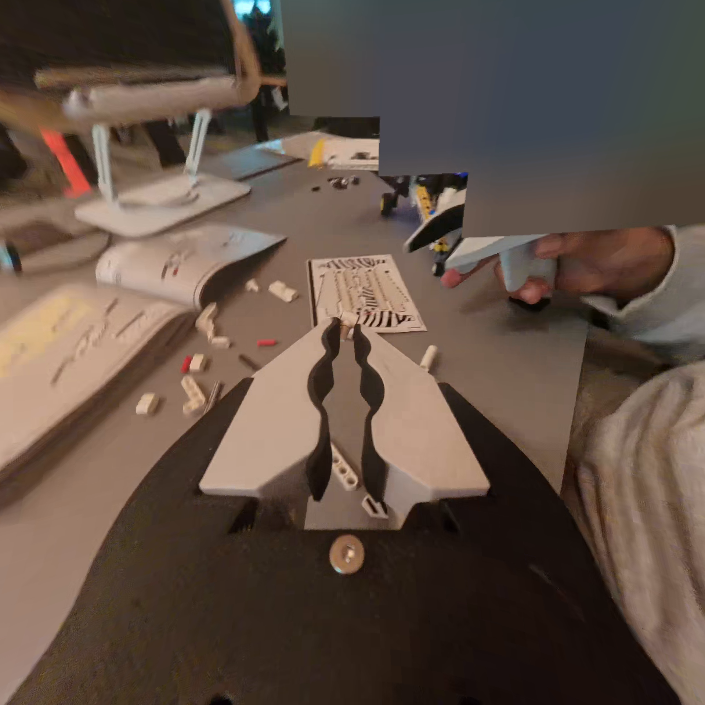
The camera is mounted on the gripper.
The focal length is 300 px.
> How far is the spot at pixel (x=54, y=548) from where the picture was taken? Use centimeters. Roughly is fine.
16 centimetres or so.
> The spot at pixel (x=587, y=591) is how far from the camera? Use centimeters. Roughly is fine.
Roughly 5 centimetres.
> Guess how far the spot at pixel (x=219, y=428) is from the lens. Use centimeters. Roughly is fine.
8 centimetres or so.
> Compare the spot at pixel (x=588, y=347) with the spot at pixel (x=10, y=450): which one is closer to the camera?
Pretty sure it's the spot at pixel (x=10, y=450).
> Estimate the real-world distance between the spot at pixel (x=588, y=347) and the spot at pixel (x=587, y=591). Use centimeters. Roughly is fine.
Around 32 centimetres.
